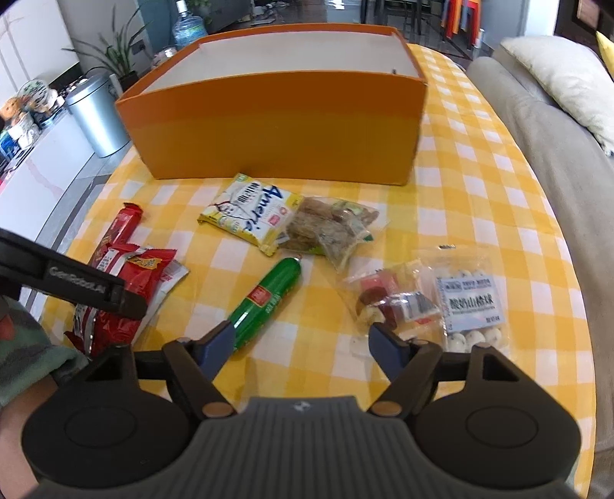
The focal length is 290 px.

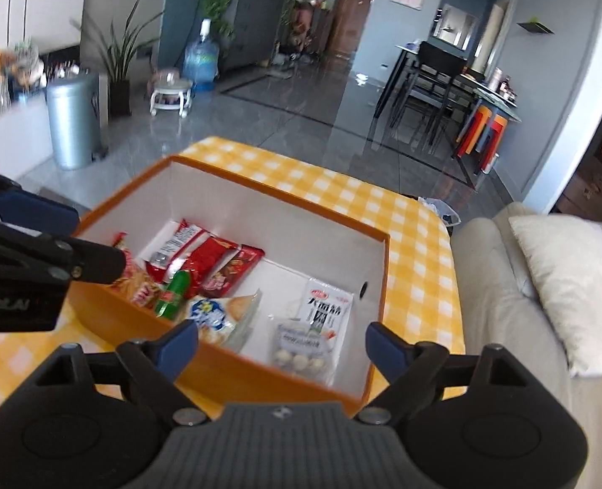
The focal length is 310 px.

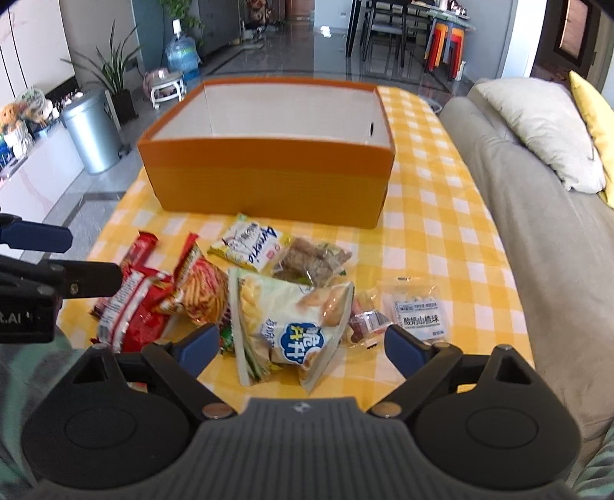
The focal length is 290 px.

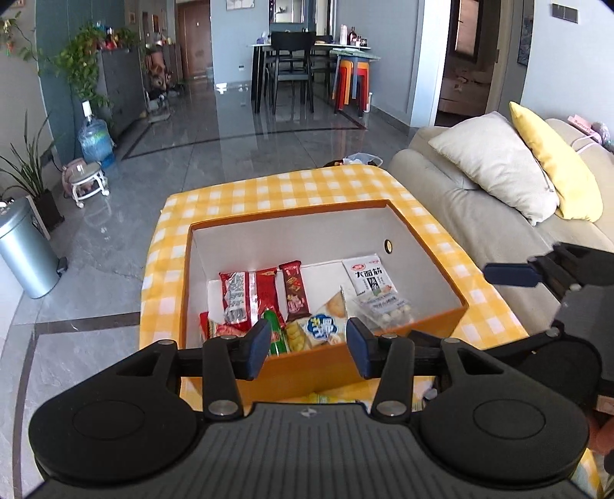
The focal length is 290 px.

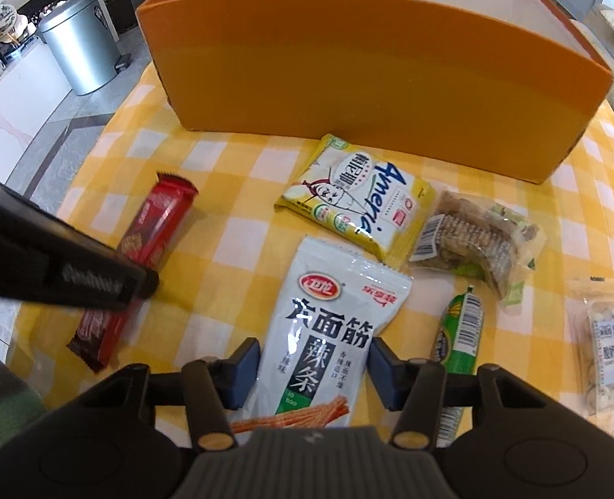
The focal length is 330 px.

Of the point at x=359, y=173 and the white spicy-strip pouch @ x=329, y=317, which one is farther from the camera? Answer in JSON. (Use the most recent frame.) {"value": "point at x=359, y=173"}
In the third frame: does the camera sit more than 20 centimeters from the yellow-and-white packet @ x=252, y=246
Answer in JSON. {"value": true}
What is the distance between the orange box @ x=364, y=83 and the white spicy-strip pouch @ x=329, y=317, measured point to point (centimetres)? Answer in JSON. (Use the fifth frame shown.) {"value_cm": 13.2}
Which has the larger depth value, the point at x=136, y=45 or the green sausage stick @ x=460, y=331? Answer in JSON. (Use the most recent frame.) {"value": "point at x=136, y=45"}
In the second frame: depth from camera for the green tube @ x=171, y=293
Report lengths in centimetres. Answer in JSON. {"value_cm": 30.6}
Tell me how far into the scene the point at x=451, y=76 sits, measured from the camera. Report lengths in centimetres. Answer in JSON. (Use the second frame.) {"value_cm": 213.7}
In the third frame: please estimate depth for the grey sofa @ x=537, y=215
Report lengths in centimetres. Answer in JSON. {"value_cm": 40.7}
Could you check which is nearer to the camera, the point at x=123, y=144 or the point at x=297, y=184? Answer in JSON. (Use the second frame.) {"value": "point at x=297, y=184"}
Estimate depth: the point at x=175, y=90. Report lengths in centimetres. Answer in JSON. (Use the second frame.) {"value_cm": 156.3}
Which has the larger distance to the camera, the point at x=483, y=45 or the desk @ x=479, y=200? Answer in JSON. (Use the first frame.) {"value": "point at x=483, y=45"}
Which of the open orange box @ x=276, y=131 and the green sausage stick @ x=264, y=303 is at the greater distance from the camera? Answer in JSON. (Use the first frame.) {"value": "open orange box"}
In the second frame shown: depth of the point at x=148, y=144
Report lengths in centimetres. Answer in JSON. {"value_cm": 134.2}
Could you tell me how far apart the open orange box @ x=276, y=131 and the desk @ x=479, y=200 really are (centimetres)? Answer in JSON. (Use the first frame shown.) {"value_cm": 20.4}
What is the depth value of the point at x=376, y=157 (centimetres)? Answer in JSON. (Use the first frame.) {"value_cm": 23.4}
